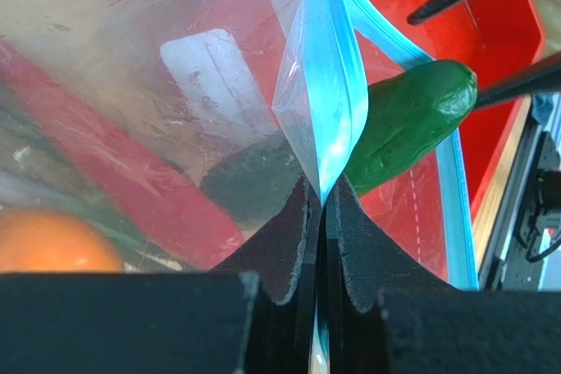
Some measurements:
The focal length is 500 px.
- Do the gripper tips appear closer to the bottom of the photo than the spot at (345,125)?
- yes
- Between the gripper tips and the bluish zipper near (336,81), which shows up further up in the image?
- the bluish zipper near (336,81)
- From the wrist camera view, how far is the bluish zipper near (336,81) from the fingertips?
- 3.3 centimeters
